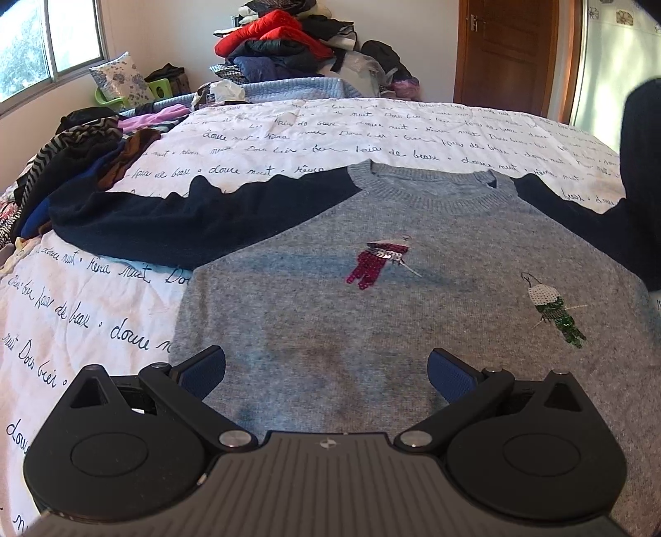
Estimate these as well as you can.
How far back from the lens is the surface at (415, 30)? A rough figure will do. I'd estimate 1699 millimetres.
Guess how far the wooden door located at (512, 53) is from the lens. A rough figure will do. About 1627 millimetres from the camera.
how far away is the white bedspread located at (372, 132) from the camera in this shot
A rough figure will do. I'd say 462 millimetres.
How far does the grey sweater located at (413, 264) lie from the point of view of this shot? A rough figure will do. The camera is 229 millimetres from the grey sweater located at (413, 264).
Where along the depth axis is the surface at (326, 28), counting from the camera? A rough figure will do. Somewhere near 1449 millimetres.
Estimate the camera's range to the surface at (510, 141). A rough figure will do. Its depth is about 453 millimetres.
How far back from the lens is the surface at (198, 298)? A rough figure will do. Roughly 220 millimetres from the viewpoint.
